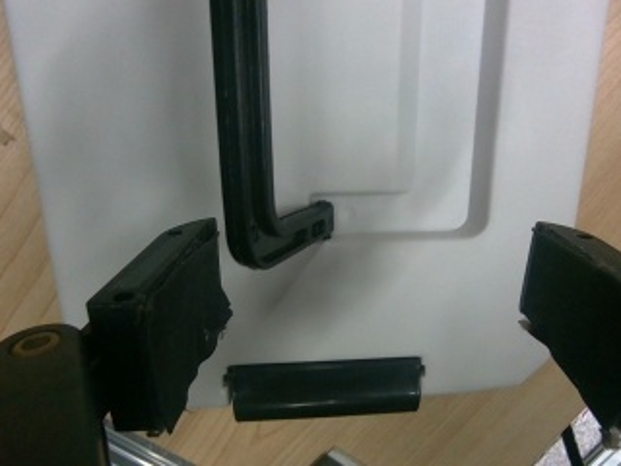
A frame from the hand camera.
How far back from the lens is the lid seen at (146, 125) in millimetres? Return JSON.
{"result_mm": 128}
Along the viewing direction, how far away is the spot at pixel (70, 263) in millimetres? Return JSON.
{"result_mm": 138}
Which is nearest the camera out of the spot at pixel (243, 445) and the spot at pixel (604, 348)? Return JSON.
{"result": "spot at pixel (604, 348)"}
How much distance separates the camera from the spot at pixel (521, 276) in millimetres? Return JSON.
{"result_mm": 143}
